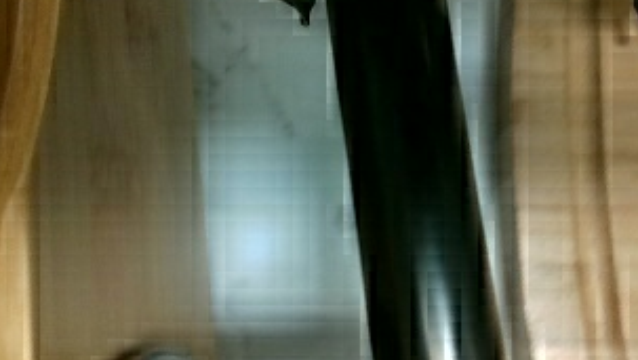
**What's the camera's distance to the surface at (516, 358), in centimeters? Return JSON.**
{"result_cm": 17.5}

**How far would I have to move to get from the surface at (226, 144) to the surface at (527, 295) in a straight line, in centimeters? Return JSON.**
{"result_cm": 9.7}

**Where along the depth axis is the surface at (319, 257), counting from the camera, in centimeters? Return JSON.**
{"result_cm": 19.2}

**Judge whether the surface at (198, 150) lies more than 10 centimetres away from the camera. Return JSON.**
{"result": true}

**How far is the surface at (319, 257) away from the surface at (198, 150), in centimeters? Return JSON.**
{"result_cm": 4.8}

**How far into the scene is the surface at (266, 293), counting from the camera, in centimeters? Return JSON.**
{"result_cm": 19.2}

